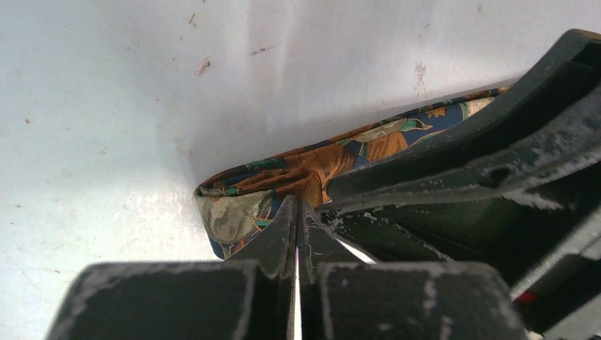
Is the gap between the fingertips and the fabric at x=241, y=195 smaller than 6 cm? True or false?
true
